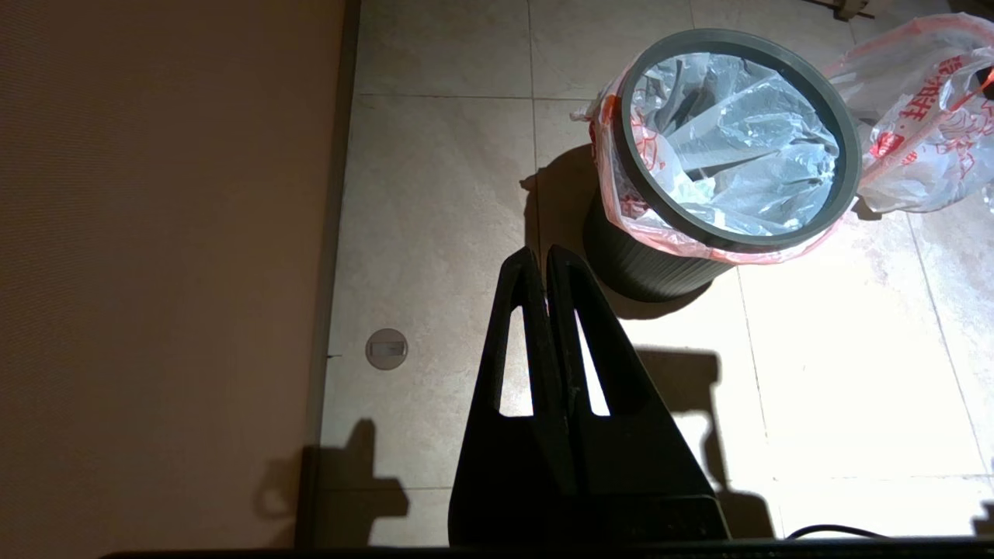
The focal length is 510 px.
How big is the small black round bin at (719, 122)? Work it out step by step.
Physical span ≈ 25.6 cm
Opposite edges: (649, 48), (822, 232)
Span in the image = sqrt((822 - 649)^2 + (232 - 48)^2) = 253 px
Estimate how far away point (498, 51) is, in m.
0.909
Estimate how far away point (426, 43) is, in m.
0.911
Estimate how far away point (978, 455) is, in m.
0.679
